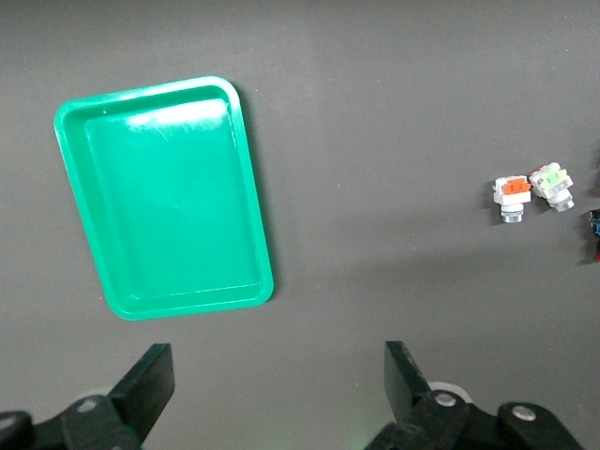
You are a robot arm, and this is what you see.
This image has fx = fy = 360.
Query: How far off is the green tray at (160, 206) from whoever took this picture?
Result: 0.549 metres
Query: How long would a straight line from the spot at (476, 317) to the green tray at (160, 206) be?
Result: 0.518 metres
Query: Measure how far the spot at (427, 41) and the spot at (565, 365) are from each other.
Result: 0.545 metres
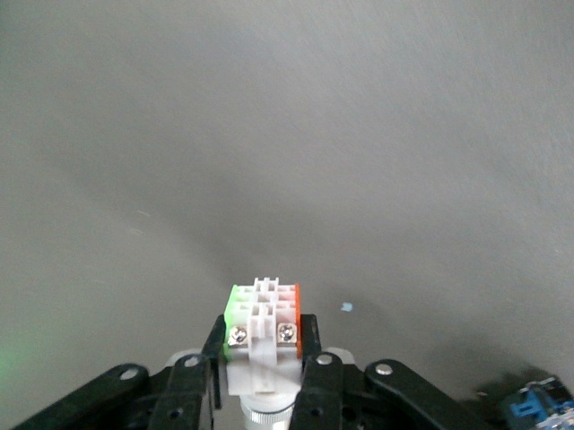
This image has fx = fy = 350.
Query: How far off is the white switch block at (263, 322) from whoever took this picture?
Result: 0.131 metres
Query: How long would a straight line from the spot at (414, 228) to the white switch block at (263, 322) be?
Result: 0.122 metres
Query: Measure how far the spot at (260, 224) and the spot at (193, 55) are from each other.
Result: 0.118 metres
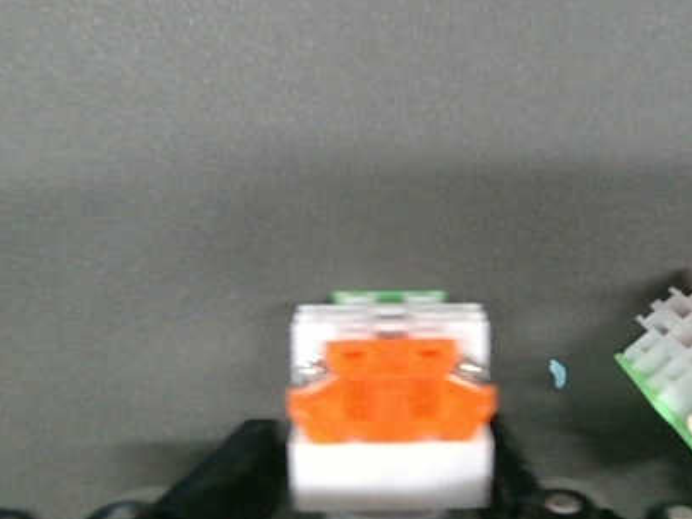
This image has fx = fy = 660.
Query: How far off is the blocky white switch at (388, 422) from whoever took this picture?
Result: 0.116 metres
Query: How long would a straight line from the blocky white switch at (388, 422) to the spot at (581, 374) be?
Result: 0.056 metres
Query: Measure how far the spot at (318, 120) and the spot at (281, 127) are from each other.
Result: 0.008 metres
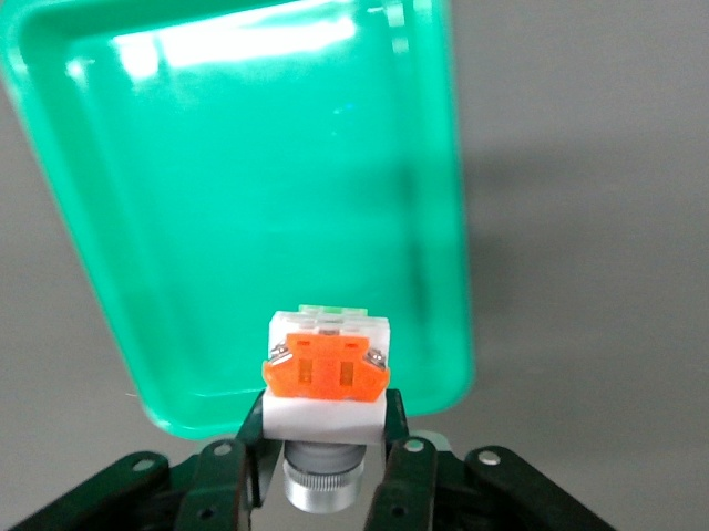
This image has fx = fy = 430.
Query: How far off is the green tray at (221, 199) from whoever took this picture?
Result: 0.312 metres
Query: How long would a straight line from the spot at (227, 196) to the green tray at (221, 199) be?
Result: 0.006 metres
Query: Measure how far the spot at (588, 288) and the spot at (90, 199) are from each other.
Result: 0.375 metres
